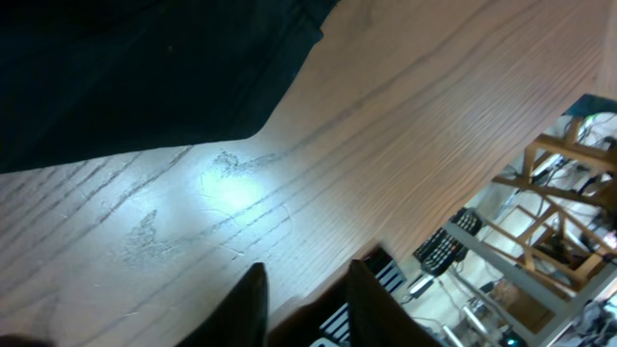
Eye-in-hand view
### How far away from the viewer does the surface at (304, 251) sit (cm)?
That's 27.6 cm.

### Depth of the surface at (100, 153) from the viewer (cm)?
The surface at (100, 153) sits about 16.2 cm away.

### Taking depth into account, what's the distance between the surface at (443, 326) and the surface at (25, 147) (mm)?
approx 3113 mm

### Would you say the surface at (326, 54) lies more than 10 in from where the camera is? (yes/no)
No

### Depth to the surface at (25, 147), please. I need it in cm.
Somewhere near 14.6 cm.

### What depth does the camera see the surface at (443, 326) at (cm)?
Roughly 264.1 cm from the viewpoint.

